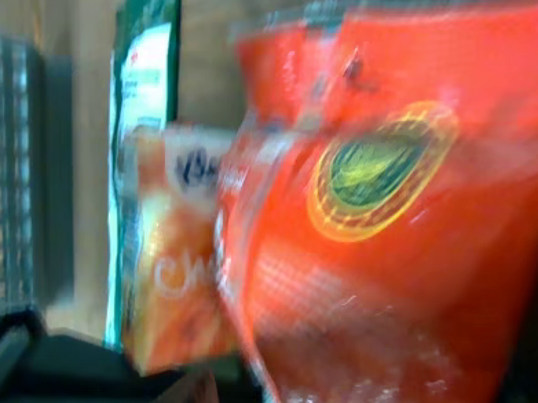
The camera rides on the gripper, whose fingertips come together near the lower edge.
Prompt: Give me the side offset to the packet at 438,107, measured from the fingertips. (Unit: centimetres) Roughly is fine.
Response: right by 2 cm

Prompt: Up or down from the gripper's aim in the wrist cam: how far to the packet at 438,107, in centimetres? Roughly is fine.
Response: up by 6 cm

